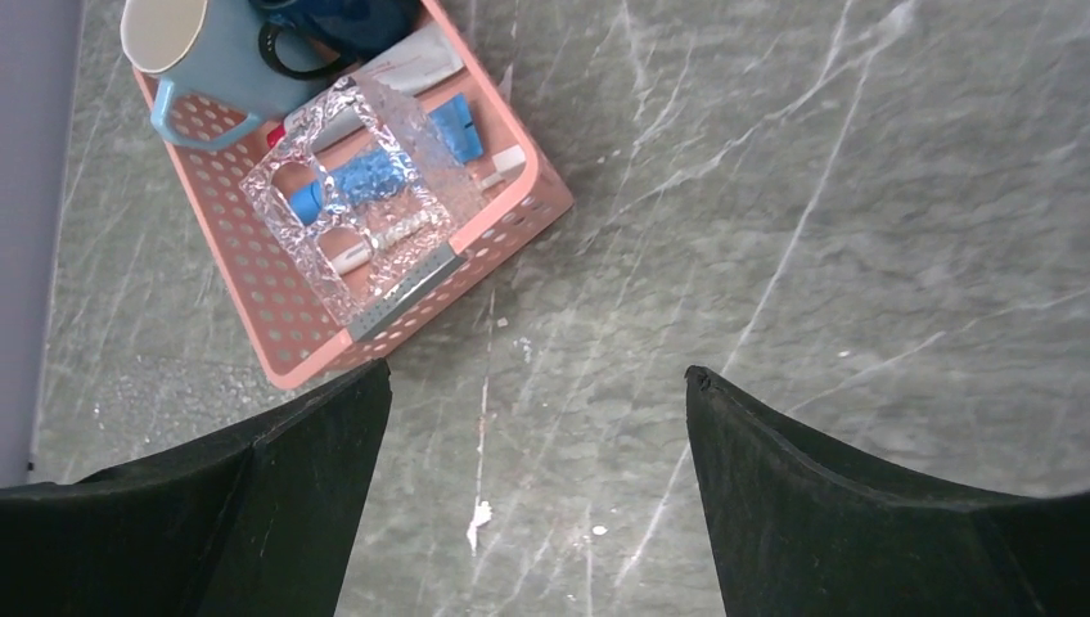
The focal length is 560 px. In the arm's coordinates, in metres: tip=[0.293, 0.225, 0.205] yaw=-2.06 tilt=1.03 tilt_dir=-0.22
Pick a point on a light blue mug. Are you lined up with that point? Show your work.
Light blue mug: at (187, 37)
Going straight down, the gripper lands at: (680, 369)
Offset right in the image ≈ -0.283 m
Offset up in the image ≈ 0.211 m
Image right, in the arm's axes = (cos(yaw), sin(yaw)) = (cos(-2.06), sin(-2.06)) = (-0.470, -0.883)
Image up, in the arm's axes = (-sin(yaw), cos(yaw)) = (0.883, -0.470)
Move = offset right · image right + offset up · image up = -0.283 · (-0.470, -0.883) + 0.211 · (0.883, -0.470) = (0.319, 0.151) m
Target = tip + move = (0.293, 0.225) + (0.319, 0.151) = (0.612, 0.376) m
Length of the move = √(0.319² + 0.151²) = 0.353 m
Lined up (within 0.02 m)? 0.353 ≥ 0.02, so no
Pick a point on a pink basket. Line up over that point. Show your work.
Pink basket: at (262, 282)
Going straight down, the gripper lands at: (680, 369)
Offset right in the image ≈ -0.257 m
Offset up in the image ≈ 0.057 m
Image right, in the arm's axes = (cos(yaw), sin(yaw)) = (cos(-2.06), sin(-2.06)) = (-0.470, -0.883)
Image up, in the arm's axes = (-sin(yaw), cos(yaw)) = (0.883, -0.470)
Move = offset right · image right + offset up · image up = -0.257 · (-0.470, -0.883) + 0.057 · (0.883, -0.470) = (0.171, 0.200) m
Target = tip + move = (0.293, 0.225) + (0.171, 0.200) = (0.464, 0.425) m
Length of the move = √(0.171² + 0.200²) = 0.263 m
Lined up to begin with (within 0.02 m)? 0.263 ≥ 0.02, so no
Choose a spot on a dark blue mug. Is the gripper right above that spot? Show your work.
Dark blue mug: at (357, 26)
Going straight down, the gripper lands at: (680, 369)
Offset right in the image ≈ -0.200 m
Offset up in the image ≈ 0.231 m
Image right, in the arm's axes = (cos(yaw), sin(yaw)) = (cos(-2.06), sin(-2.06)) = (-0.470, -0.883)
Image up, in the arm's axes = (-sin(yaw), cos(yaw)) = (0.883, -0.470)
Move = offset right · image right + offset up · image up = -0.200 · (-0.470, -0.883) + 0.231 · (0.883, -0.470) = (0.298, 0.068) m
Target = tip + move = (0.293, 0.225) + (0.298, 0.068) = (0.591, 0.293) m
Length of the move = √(0.298² + 0.068²) = 0.306 m
Lined up (within 0.02 m)? 0.306 ≥ 0.02, so no
